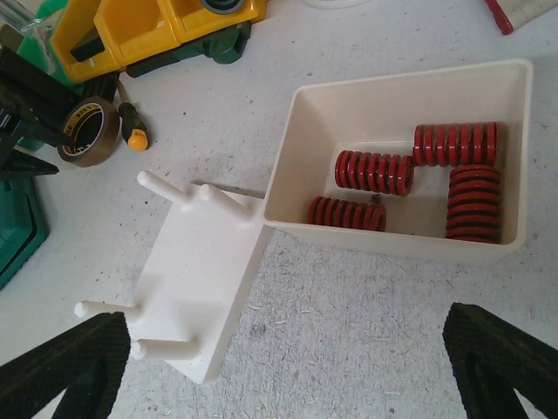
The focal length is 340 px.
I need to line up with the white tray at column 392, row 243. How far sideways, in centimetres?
Just about 6.4 centimetres right.

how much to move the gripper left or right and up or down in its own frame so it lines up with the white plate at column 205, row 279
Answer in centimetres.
Move 6.7 centimetres left and 11.9 centimetres down.

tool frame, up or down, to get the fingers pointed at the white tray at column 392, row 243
The gripper should go down.

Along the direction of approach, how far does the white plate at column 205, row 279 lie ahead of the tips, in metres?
About 0.167 metres along the axis.

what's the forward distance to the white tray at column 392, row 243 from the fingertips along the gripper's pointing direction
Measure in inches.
Approximately 3.8 inches.

